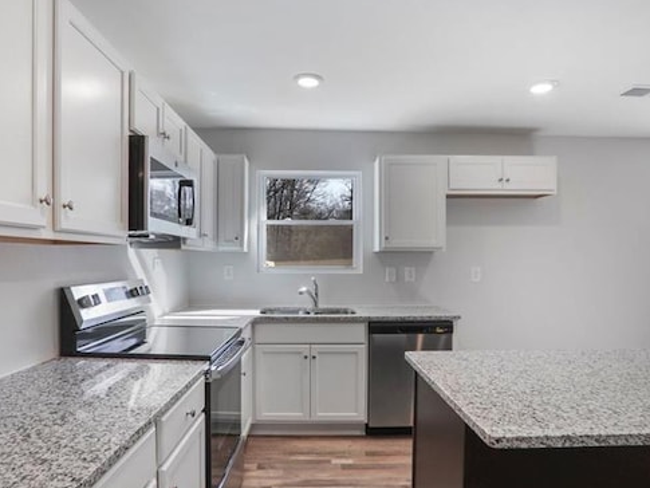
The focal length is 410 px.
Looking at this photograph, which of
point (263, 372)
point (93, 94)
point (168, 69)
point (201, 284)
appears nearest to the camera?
point (93, 94)

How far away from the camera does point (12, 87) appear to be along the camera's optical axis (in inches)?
41.2

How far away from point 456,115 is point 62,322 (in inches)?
114

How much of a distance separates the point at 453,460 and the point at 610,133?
3.52 metres

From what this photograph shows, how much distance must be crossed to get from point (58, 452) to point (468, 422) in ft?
3.20

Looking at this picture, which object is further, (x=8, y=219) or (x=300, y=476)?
(x=300, y=476)

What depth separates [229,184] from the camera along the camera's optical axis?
3249 millimetres

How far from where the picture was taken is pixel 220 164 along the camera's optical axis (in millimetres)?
3253

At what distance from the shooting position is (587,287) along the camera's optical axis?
12.2ft

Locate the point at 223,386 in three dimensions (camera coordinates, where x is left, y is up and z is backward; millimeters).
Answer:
(485, -679, -1941)

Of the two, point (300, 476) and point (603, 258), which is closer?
point (300, 476)

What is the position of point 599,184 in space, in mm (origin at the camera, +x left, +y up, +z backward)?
(-2457, 532, -3729)

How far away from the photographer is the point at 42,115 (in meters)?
1.15

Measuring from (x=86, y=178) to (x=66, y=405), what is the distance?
707mm

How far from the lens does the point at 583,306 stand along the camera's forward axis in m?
3.71

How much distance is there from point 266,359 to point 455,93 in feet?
7.30

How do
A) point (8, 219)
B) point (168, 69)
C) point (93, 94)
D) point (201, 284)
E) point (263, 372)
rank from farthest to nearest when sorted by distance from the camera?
point (201, 284)
point (263, 372)
point (168, 69)
point (93, 94)
point (8, 219)

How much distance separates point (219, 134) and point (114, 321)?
6.55ft

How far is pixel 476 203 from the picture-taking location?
3.65 metres

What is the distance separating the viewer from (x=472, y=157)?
3.32m

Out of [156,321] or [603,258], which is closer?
[156,321]

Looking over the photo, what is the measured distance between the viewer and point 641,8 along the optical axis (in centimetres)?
183

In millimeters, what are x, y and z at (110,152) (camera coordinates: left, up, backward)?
(802, 343, -1531)
